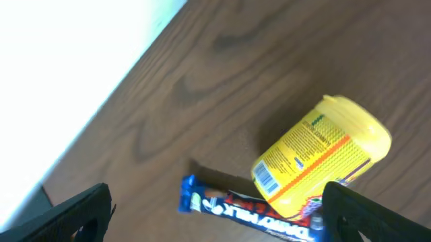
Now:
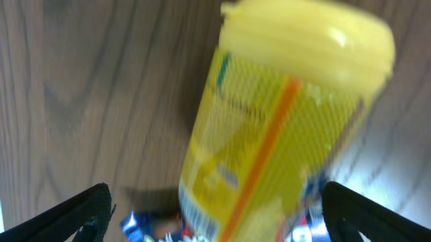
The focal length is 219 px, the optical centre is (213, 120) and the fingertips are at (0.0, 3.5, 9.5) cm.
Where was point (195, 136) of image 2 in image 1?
[285, 143]
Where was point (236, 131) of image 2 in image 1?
[313, 145]
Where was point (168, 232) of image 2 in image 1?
[215, 196]
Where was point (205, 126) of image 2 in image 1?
[296, 139]
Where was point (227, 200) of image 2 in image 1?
[291, 176]
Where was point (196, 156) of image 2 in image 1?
[281, 150]
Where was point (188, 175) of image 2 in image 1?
[271, 158]
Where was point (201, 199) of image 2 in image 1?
[275, 171]
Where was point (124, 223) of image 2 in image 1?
[185, 179]
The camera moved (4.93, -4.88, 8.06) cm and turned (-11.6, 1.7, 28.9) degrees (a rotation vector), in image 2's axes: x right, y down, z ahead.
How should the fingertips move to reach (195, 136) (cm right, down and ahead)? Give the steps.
Same point in image 1: (285, 143)
Lens distortion: small
Without the rotation = (285, 143) rotated by (11.6, -1.7, -28.9) degrees = (270, 64)
Shift in x = 270 - 195 = 75 px
Pixels from centre = 270 - 213 = 57 px
Depth = (focal length * move right - pixels from centre * move ahead) / shift = (219 * 4.93 - 57 * 8.06) / 75 = (1079.67 - 459.42) / 75 = 620.25 / 75 = 8.3 cm
Right of the camera = (x - centre x) * depth / focal length = (195 - 213) * 8.3 / 219 = -0.7 cm
Down from the camera = (y - centre y) * depth / focal length = (136 - 120) * 8.3 / 219 = 0.6 cm
From the fingertips = (right, down, depth) - fingertips = (-0.7, 0.6, 8.3) - (0.0, 3.5, 9.5) = (-0.7, -2.9, -1.2) cm
Between the fingers? no
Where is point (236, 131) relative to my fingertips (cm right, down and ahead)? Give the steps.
Same point in image 1: (313, 145)
Lens distortion: small
Without the rotation = (313, 145) rotated by (11.6, -1.7, -28.9) degrees = (296, 52)
Shift in y = 52 - 131 = -79 px
Pixels from centre = 52 - 120 = -68 px
Depth = (focal length * move down - pixels from centre * move ahead) / shift = (219 * (-4.88) - (-68) * 8.06) / (-79) = (-1068.72 - (-548.08)) / (-79) = -520.64 / (-79) = 6.6 cm
Right of the camera = (x - centre x) * depth / focal length = (236 - 213) * 6.6 / 219 = 0.7 cm
Down from the camera = (y - centre y) * depth / focal length = (131 - 120) * 6.6 / 219 = 0.3 cm
From the fingertips = (right, down, depth) - fingertips = (0.7, 0.3, 6.6) - (0.0, 3.5, 9.5) = (0.7, -3.2, -2.9) cm
Between the fingers? no
